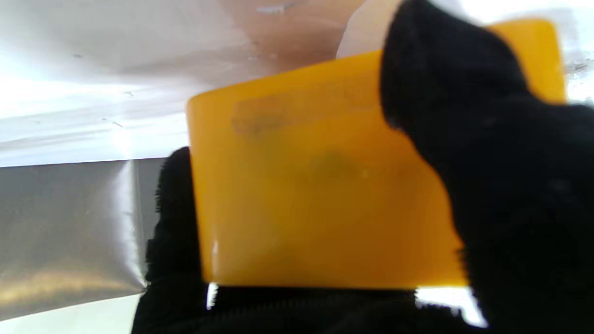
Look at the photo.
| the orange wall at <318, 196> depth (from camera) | 0.08 m |
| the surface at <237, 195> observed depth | 0.09 m |
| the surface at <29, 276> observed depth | 0.29 m |
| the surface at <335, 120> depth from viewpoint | 0.08 m |
